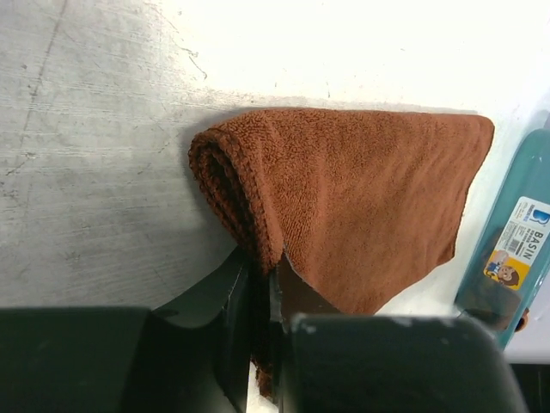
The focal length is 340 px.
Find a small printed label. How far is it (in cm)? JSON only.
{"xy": [524, 236], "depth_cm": 45.3}
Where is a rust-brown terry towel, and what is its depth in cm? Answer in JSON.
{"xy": [362, 189], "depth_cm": 18.6}
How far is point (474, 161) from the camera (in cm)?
28.9
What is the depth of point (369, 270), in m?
0.231
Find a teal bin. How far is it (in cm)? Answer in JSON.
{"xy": [509, 266], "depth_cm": 47.0}
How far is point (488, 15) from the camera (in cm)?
24.8
